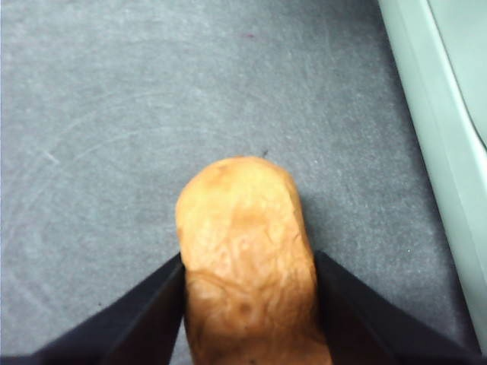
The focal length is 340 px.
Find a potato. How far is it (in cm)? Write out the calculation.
Location: (249, 263)
Edges: (186, 276), (313, 255)
Size in the image = sqrt((313 - 186)^2 + (276 - 255)^2) = 129 px
True size: about 4.0 cm
Depth = focal length * true size / size in the image = 340 * 4.0 / 129 = 10.5 cm
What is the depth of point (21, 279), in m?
0.15
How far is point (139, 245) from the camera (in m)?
0.15
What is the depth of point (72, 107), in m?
0.17
